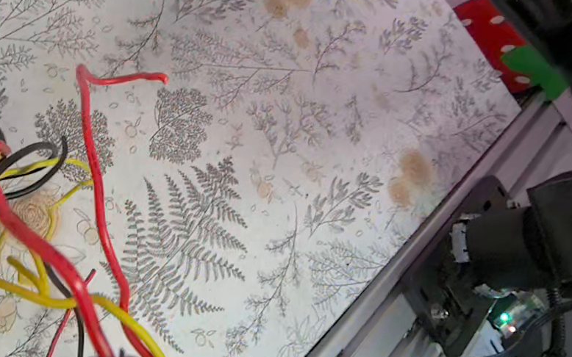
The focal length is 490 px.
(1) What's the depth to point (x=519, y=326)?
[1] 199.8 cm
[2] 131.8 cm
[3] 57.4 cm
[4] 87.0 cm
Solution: 3
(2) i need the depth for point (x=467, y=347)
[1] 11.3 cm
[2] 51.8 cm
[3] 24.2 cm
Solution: 2
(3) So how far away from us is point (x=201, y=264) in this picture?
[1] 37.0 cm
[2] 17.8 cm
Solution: 1
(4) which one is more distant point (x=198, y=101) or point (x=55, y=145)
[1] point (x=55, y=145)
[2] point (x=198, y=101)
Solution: 2
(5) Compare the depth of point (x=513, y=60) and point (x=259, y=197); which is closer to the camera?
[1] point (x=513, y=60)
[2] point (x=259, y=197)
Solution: 2
